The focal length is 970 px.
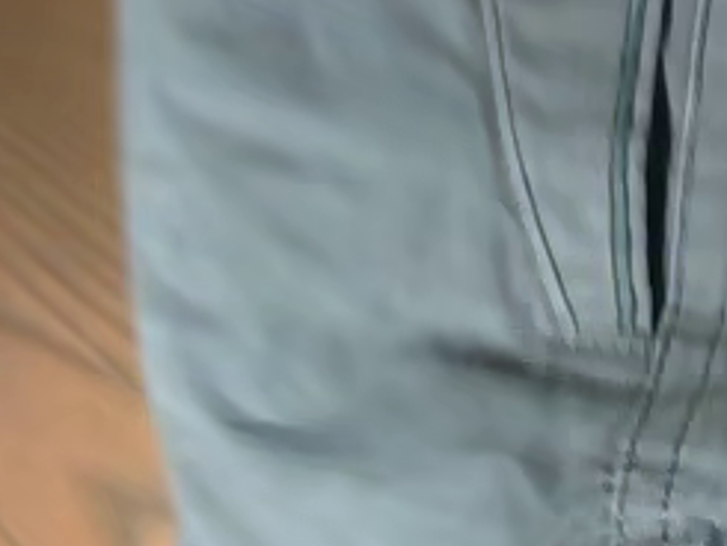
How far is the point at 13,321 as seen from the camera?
321 mm

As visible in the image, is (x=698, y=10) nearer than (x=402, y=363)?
Yes

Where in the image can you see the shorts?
(630, 250)

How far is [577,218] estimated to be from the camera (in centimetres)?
20.8

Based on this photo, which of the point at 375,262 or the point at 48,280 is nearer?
the point at 375,262

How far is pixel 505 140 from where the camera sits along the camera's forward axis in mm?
218

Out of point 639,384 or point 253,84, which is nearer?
point 639,384

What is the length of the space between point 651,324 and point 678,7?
6.7 cm

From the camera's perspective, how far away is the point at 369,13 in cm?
23.9

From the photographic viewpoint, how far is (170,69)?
0.909 feet

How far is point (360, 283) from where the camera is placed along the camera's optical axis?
24.3cm

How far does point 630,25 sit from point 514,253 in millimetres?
56

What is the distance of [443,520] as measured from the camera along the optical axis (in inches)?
9.14

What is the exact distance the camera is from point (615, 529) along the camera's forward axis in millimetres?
206

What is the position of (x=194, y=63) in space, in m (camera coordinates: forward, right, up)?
(0.272, -0.042, 0.055)

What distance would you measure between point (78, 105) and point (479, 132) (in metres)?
0.13

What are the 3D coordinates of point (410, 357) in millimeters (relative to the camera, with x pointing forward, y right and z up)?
(236, 12, -21)

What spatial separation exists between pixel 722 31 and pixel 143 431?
19.4cm
